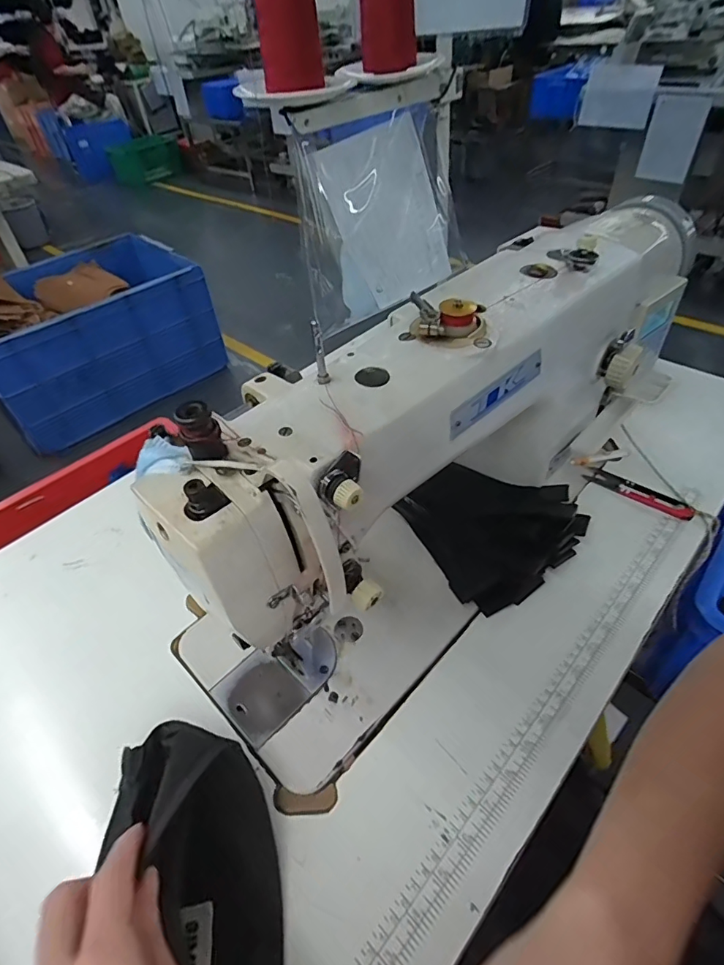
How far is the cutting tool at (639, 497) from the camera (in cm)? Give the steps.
Edge pixels: (591, 474), (694, 516)
True span across the line of sight: about 11.2 cm
Span in the image = sqrt((694 - 591)^2 + (516 - 474)^2) = 111 px
Focal length: about 490 px
Depth = focal length * true span / span in the image = 490 * 11.2 / 111 = 49.4 cm
